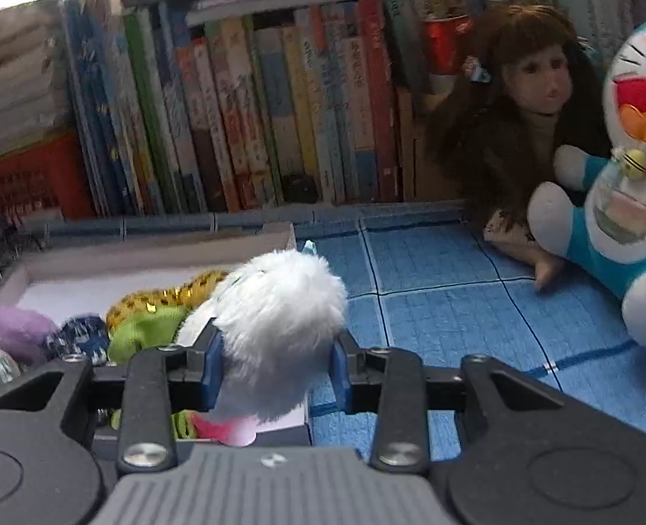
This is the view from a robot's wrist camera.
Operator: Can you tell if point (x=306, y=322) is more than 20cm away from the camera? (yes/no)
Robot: no
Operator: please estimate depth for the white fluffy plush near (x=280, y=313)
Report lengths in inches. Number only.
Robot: 5.0
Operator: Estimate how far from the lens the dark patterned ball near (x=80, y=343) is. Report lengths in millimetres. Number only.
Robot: 271
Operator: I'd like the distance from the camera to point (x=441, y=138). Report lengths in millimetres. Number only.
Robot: 400
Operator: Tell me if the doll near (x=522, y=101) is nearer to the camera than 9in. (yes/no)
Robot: no
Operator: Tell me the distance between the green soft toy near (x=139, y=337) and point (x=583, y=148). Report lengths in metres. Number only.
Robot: 0.405
